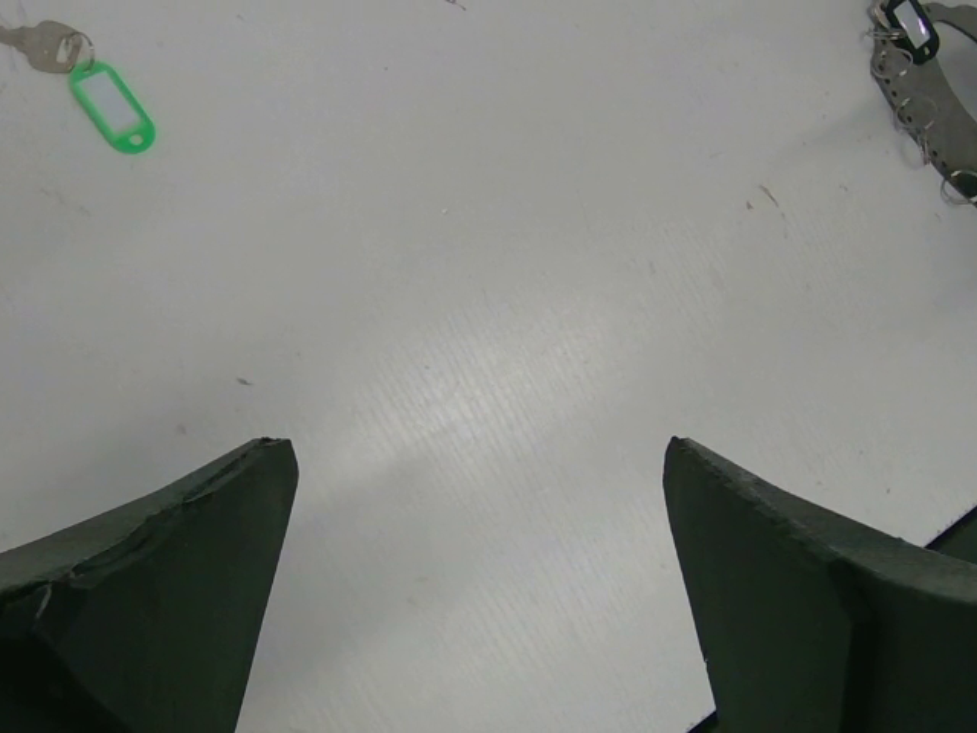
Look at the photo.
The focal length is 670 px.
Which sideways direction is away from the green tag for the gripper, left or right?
right
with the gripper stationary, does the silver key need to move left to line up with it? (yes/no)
no
